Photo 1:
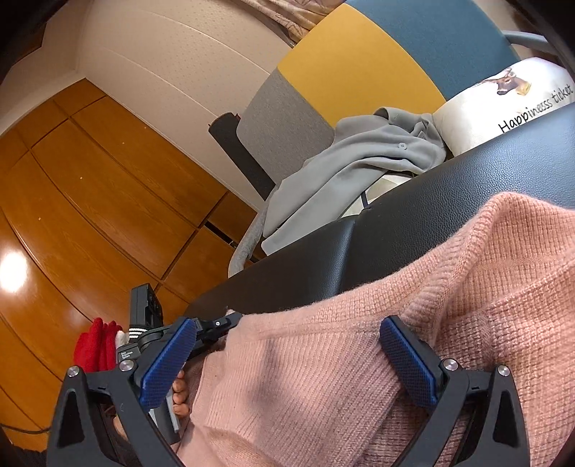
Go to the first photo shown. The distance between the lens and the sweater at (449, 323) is 0.086 m.
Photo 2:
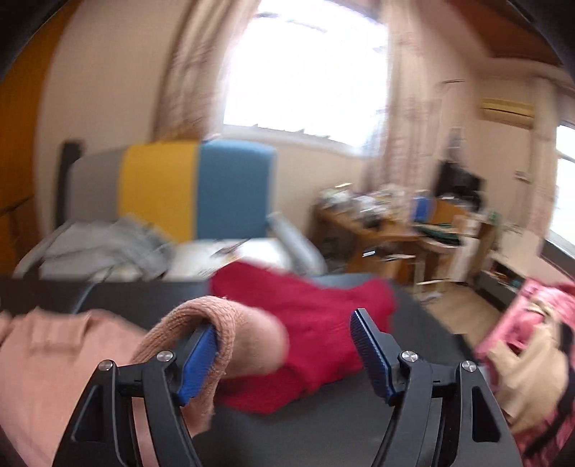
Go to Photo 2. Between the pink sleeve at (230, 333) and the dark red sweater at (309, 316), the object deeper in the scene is the dark red sweater.
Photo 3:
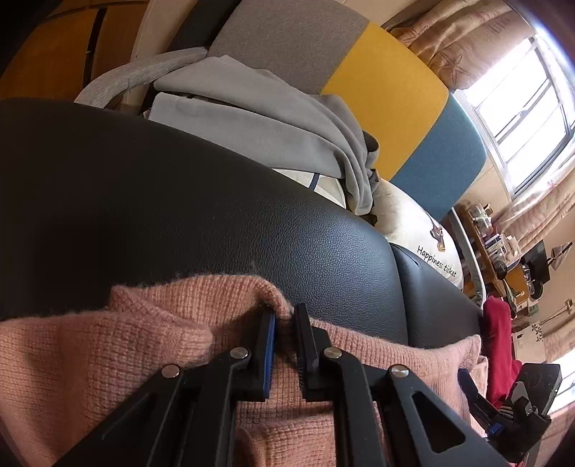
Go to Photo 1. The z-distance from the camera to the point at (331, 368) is 0.120 m.
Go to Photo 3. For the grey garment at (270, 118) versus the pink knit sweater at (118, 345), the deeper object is the grey garment.
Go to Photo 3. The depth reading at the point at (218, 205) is 0.167 m.
